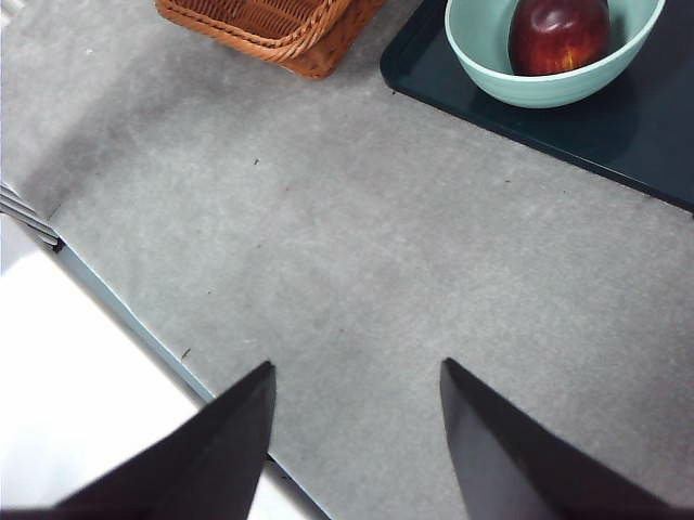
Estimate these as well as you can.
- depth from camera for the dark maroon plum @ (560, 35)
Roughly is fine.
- Around 28 centimetres
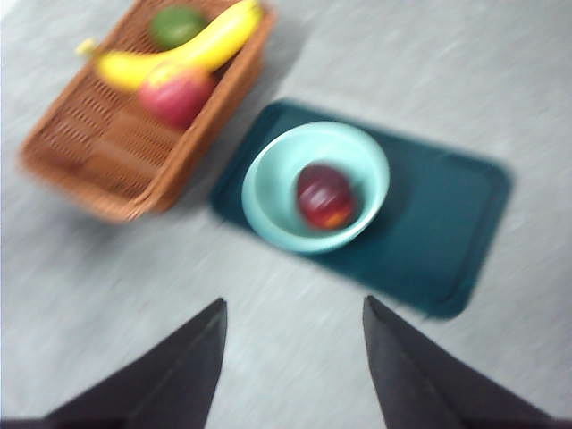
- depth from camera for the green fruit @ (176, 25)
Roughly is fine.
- Around 48 centimetres
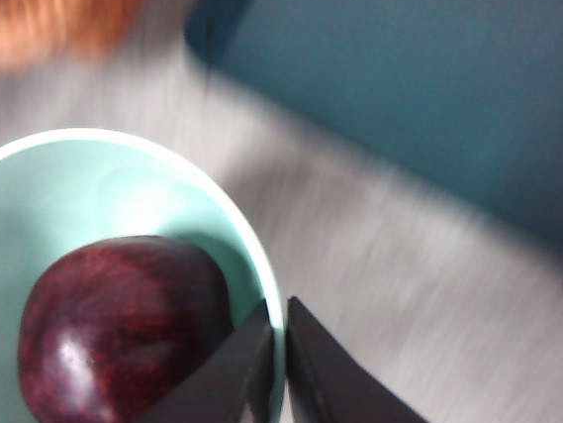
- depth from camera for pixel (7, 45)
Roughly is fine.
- Around 20 centimetres
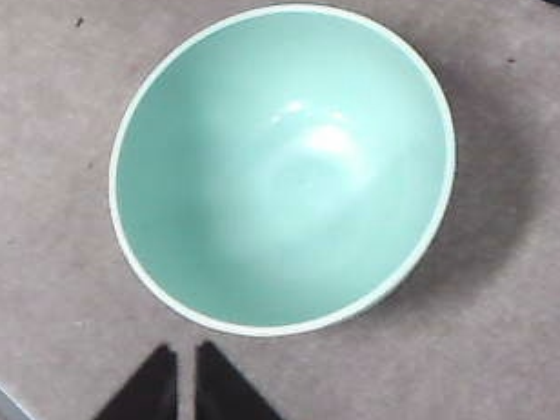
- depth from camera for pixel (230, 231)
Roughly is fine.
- Around 33 centimetres
